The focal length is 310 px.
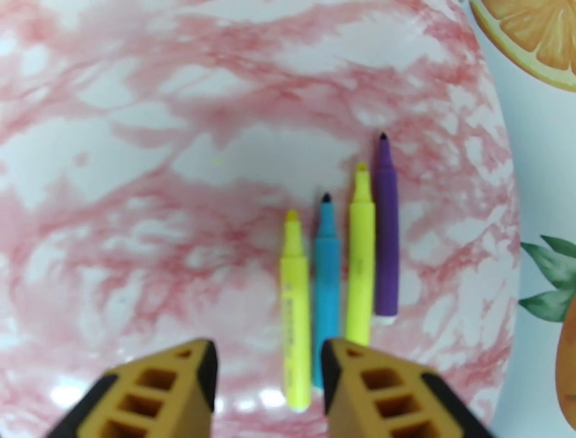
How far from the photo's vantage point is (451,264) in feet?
0.650

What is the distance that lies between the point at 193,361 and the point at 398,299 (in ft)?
0.463

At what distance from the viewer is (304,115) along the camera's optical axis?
180 millimetres

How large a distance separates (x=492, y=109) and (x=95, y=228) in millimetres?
360

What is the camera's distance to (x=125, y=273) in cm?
14.8

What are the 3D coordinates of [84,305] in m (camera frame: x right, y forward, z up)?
(-0.108, 0.140, -0.056)

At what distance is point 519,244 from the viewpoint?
0.742 ft

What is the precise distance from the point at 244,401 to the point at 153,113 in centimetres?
18.2

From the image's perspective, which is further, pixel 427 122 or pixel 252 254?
pixel 427 122

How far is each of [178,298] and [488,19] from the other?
0.490 metres

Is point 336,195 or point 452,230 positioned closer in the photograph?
point 336,195

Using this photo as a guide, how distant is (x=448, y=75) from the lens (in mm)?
219

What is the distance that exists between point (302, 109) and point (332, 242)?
0.083 meters

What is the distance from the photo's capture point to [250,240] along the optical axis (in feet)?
0.544

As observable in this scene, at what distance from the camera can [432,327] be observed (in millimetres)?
190

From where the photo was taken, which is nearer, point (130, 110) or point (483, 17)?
point (130, 110)

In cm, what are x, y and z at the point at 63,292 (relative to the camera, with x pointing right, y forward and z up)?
(-12.2, 13.7, -5.0)

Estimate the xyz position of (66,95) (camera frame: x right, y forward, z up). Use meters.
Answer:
(-0.132, 0.147, 0.072)

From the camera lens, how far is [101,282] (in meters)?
0.144

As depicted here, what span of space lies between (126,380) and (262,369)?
4.64 inches

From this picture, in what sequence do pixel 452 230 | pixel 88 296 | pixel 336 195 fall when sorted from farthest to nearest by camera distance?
pixel 452 230, pixel 336 195, pixel 88 296

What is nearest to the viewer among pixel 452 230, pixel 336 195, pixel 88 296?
pixel 88 296

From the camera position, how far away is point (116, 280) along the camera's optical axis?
14.7 cm
